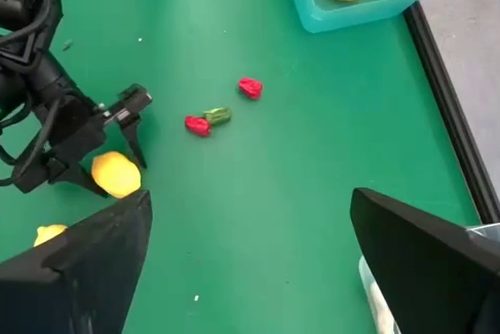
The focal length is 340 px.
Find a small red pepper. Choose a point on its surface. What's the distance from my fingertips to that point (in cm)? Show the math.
Where the fingertips would meet: pixel (247, 204), depth ~ 10.9 cm
Small red pepper: pixel (251, 86), depth ~ 48.5 cm
Forward = object depth - fingertip depth = 48.5 - 10.9 = 37.6 cm
Right of the fingertips ~ 4.1 cm
Down from the fingertips ~ -10.6 cm
Straight-line distance = sqrt(forward**2 + right**2 + down**2) = sqrt(37.6**2 + 4.1**2 + (-10.6)**2) = 39.3 cm
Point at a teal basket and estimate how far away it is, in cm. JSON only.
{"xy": [328, 14], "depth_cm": 48.6}
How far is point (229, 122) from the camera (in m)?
0.488
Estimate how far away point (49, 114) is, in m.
0.337
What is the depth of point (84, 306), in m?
0.065
